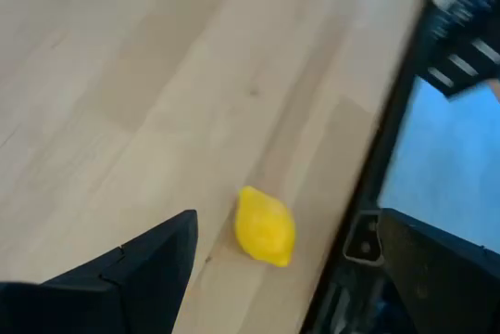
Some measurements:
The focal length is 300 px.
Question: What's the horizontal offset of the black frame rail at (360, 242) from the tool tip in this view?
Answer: 7.9 cm to the right, more or less.

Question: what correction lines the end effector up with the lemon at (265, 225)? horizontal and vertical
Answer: About 0.1 cm to the left and 5.5 cm down.

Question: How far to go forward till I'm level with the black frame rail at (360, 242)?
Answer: Close to 11.6 cm.

